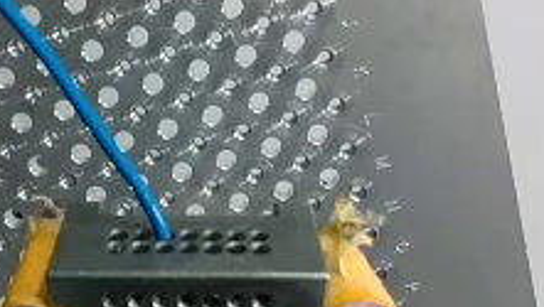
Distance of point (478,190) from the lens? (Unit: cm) Approximately 35 cm
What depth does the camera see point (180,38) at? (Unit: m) Approximately 0.31 m
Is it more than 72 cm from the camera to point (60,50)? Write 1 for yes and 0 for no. 0
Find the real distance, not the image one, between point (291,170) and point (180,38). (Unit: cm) Approximately 7 cm
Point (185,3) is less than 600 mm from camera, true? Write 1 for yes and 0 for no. 1
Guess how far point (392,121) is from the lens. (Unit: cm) Approximately 34 cm
